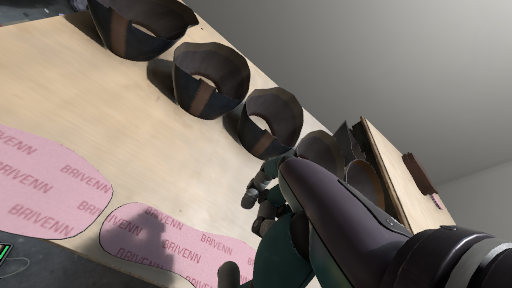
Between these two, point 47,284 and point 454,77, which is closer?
point 47,284

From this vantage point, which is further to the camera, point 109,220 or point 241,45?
point 241,45

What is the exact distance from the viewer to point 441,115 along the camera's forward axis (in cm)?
131.8

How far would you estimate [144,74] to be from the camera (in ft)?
1.147

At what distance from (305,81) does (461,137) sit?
117.6 cm

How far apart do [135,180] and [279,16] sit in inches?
47.73

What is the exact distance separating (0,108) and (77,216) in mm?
140

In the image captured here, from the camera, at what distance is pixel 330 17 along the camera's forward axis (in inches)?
42.96

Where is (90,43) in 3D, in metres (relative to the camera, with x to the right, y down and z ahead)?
(-0.264, -0.160, 0.314)

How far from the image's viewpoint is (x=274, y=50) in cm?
125.4

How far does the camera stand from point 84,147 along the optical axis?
9.16 inches

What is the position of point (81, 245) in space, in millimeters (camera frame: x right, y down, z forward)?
(-166, 97, 188)

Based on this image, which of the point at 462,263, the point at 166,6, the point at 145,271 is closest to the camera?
the point at 462,263

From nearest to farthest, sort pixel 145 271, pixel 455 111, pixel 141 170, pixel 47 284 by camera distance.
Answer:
pixel 145 271 → pixel 141 170 → pixel 47 284 → pixel 455 111

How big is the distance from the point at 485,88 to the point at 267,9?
1.369 metres

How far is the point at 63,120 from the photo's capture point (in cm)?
23.4

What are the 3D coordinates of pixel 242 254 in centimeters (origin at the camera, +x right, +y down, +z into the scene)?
(-1.9, 15.8, 28.1)

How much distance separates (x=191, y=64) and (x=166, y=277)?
0.365m

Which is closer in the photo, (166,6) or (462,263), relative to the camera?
(462,263)

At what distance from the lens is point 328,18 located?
109.6 cm

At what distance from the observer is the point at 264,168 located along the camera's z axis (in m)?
0.182

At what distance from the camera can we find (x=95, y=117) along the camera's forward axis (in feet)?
0.848

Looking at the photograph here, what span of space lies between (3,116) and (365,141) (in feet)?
3.350
